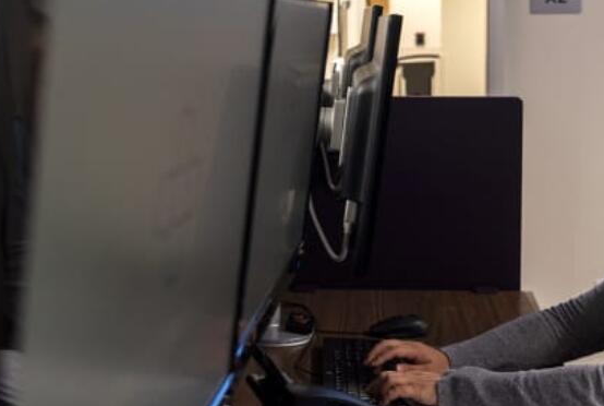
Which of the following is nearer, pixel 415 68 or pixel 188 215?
pixel 188 215

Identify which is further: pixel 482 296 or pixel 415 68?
pixel 415 68

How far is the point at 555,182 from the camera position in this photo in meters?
3.94

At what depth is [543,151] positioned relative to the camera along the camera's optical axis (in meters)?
3.93

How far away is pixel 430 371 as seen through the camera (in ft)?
5.98

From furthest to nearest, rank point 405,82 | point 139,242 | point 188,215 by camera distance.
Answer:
point 405,82, point 188,215, point 139,242

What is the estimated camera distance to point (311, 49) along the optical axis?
5.48 feet

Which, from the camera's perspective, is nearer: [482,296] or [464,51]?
[482,296]

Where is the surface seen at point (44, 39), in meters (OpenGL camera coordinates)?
(-0.10, 0.06, -0.49)

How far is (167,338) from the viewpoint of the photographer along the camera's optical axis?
2.86 feet

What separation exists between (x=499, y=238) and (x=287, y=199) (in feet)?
3.24

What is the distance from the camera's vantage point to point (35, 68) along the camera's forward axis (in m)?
0.49

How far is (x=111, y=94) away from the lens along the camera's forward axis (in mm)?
612

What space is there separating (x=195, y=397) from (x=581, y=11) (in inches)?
120

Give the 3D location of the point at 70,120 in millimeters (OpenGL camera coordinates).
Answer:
(-101, 36, -548)

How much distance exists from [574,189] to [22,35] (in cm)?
360

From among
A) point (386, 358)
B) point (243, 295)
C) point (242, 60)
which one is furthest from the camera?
point (386, 358)

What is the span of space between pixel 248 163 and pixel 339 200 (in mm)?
1429

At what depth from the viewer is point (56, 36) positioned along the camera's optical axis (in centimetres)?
51

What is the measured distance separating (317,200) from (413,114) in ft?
0.90

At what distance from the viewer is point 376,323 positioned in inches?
88.0

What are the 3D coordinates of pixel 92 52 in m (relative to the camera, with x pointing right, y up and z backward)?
(-0.10, 0.07, -0.57)

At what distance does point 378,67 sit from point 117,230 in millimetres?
1203
